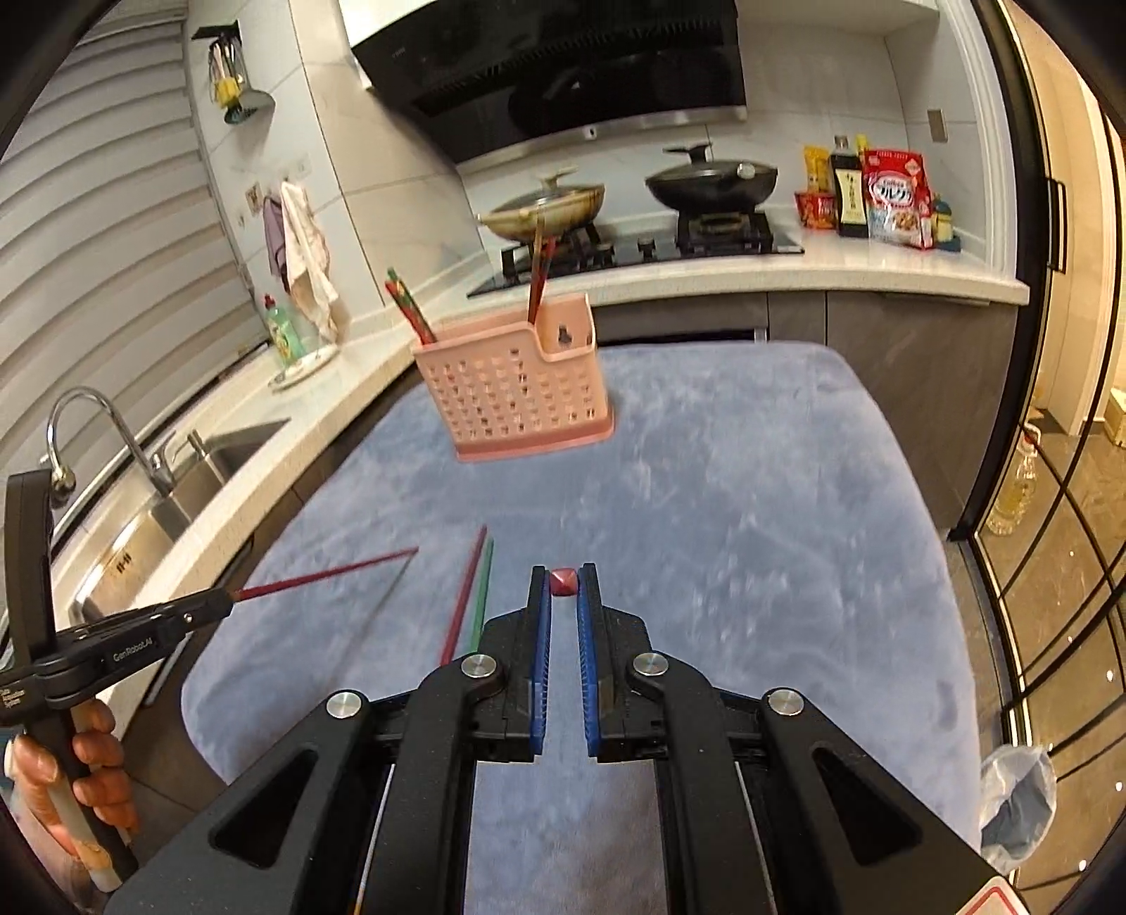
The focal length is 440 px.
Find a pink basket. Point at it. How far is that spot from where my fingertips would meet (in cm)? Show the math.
Where the fingertips would meet: pixel (569, 593), depth ≈ 12.9 cm
Pink basket: pixel (514, 388), depth ≈ 43.6 cm
Ahead = object depth − fingertip depth = 43.6 − 12.9 = 30.7 cm
Right of the fingertips ≈ -5.4 cm
Down from the fingertips ≈ -12.2 cm
Straight-line distance = √(ahead² + right² + down²) = √(30.7² + (-5.4)² + (-12.2)²) = 33.5 cm
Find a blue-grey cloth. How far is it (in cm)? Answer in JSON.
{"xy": [752, 512], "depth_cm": 33.9}
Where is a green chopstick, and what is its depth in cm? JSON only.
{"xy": [486, 566], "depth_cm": 36.5}
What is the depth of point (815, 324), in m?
0.705
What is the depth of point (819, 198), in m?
0.820
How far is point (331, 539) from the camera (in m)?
0.445
